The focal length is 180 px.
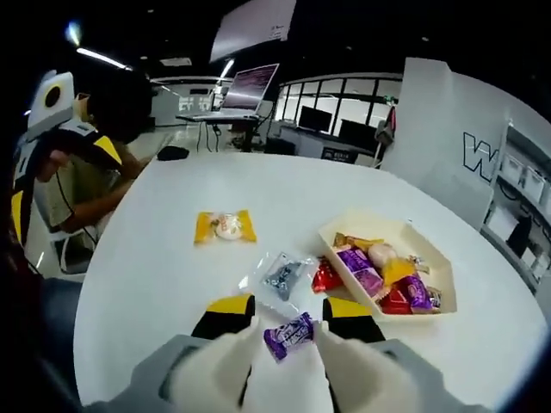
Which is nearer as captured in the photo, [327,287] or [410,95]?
[327,287]

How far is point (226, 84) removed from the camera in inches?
173.20

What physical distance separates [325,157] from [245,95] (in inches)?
62.98

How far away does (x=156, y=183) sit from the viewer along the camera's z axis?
294mm

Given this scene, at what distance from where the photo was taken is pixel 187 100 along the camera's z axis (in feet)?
13.55

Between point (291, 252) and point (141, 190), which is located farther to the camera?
point (141, 190)

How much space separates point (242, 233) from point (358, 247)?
5.42 inches

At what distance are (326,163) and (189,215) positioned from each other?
0.59 meters

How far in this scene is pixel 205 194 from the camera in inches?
11.45

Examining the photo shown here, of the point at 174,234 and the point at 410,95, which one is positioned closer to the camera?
the point at 174,234

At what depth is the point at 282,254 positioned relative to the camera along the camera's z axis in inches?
7.27

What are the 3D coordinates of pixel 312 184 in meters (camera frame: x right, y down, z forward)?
(0.064, -0.075, 0.435)

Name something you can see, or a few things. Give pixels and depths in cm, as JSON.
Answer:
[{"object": "white table", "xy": [154, 258], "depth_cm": 15.3}, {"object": "yellow-wrapped snack", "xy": [224, 227], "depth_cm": 20.1}, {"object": "dark sweet", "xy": [280, 277], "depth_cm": 16.0}, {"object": "purple wrapped candy", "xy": [287, 334], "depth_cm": 11.5}, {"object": "red wrapped candy", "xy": [326, 277], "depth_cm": 17.4}, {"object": "cream tray", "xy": [428, 255], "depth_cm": 22.2}]

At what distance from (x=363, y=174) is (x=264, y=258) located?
2.163ft

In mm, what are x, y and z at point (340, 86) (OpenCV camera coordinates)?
(1297, -3070, 3380)

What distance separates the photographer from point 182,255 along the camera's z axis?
16.9 cm

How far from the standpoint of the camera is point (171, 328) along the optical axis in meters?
0.10

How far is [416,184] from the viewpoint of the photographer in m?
1.90
